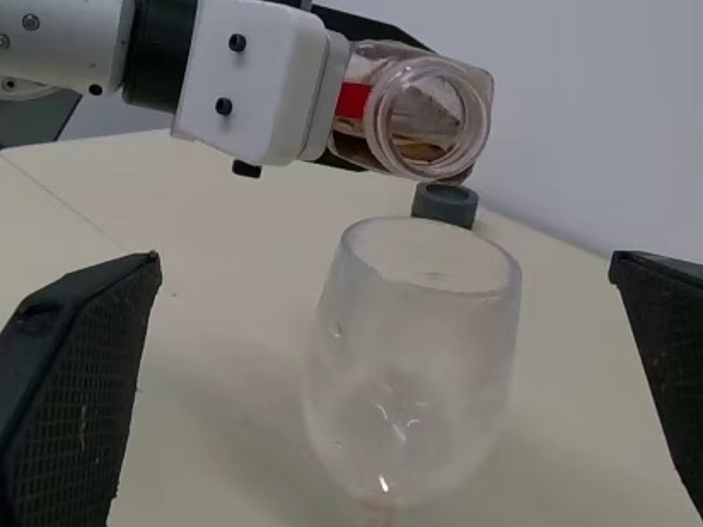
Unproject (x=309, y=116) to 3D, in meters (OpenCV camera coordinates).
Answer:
(-0.012, -0.043, 0.197)

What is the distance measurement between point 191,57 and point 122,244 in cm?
35.6

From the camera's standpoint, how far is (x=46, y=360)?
0.067m

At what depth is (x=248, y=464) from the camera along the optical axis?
1.127 ft

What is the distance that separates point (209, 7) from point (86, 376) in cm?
15.2

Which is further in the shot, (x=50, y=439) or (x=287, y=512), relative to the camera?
(x=287, y=512)

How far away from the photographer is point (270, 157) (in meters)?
0.195

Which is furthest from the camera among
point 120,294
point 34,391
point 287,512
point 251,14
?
point 287,512

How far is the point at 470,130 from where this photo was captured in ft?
0.714

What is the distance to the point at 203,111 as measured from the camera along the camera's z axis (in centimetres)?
20.2

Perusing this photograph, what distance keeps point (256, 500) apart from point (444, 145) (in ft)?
0.655

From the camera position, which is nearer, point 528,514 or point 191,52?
point 191,52

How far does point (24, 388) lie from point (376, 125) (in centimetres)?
16.6

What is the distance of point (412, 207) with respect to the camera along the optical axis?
0.683 metres

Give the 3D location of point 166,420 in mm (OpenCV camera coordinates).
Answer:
(-99, 84, 365)

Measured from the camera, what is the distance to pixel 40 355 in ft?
0.220

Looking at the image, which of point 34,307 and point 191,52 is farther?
point 191,52

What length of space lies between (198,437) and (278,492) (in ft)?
0.179

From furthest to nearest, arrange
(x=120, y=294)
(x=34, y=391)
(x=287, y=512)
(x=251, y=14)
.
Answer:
1. (x=287, y=512)
2. (x=251, y=14)
3. (x=120, y=294)
4. (x=34, y=391)

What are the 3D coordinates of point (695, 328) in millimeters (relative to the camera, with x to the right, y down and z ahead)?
(42, 8, 84)

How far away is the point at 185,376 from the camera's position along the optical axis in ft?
1.310

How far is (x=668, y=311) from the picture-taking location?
90 mm

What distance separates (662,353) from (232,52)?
0.480 feet
